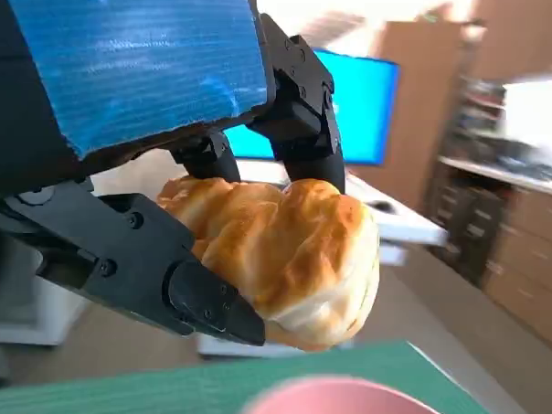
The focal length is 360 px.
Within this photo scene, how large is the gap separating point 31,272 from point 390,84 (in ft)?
4.625

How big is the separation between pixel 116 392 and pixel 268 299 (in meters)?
0.337

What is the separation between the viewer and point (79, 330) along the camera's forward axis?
1421mm

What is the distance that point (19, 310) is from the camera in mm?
1270

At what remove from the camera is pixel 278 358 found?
0.464 m

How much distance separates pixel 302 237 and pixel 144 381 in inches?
13.89

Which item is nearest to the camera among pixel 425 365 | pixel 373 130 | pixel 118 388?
pixel 118 388

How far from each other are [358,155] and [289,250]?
3.938ft

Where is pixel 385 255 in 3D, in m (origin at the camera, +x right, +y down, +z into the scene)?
(0.306, 0.136, 1.003)

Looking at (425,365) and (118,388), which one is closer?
(118,388)

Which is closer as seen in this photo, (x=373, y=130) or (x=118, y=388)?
(x=118, y=388)

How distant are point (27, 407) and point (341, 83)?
113.0 centimetres

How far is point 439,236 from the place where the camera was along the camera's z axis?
0.997 meters

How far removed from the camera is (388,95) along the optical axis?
1.231m

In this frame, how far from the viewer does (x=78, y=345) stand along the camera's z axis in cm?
133.8

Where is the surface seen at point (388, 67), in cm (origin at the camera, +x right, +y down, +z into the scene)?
(38.0, -47.1, 120.5)

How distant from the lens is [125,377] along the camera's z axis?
38.5 cm

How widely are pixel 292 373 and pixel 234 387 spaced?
79 millimetres

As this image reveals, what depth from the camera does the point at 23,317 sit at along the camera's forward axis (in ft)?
4.189

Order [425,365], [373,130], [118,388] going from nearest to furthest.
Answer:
[118,388]
[425,365]
[373,130]

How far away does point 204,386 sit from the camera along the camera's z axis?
1.291 ft

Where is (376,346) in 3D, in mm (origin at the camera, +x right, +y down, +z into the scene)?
(151, 210, 533)
